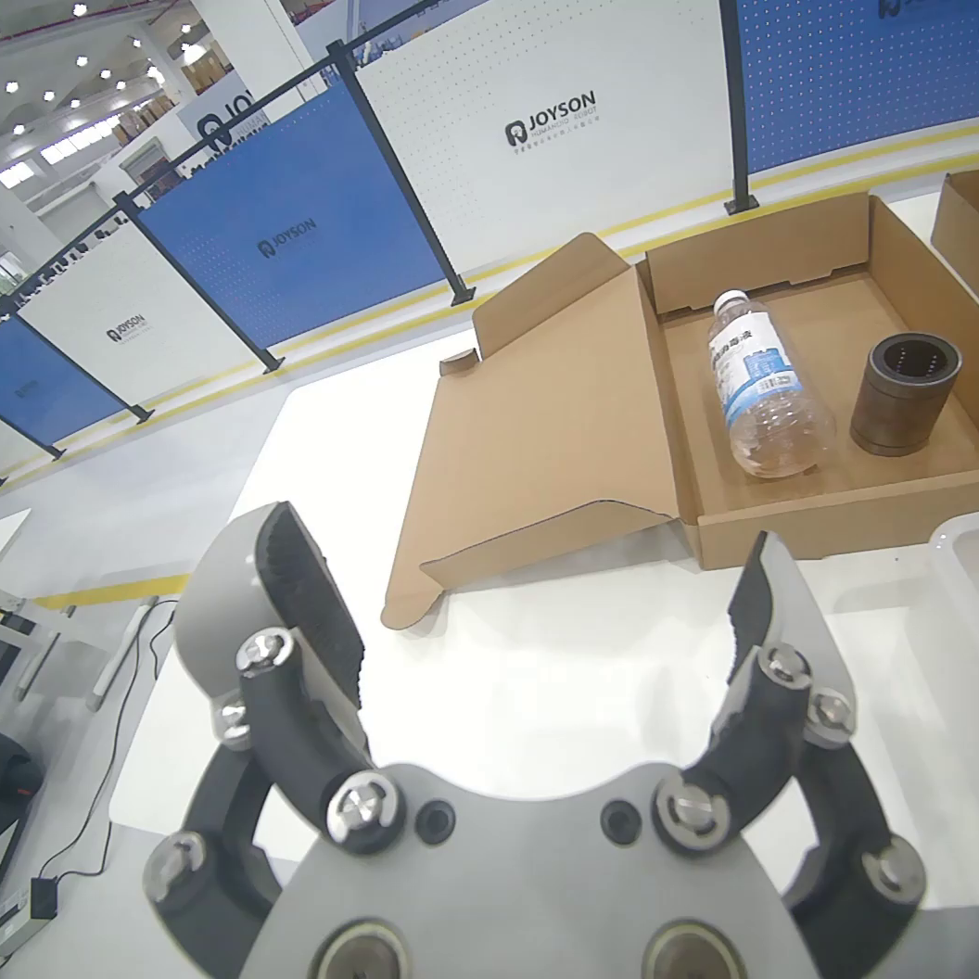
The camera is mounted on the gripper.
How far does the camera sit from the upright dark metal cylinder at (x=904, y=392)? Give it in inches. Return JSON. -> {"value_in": 10.3}
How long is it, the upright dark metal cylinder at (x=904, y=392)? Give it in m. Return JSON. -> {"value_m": 0.083}
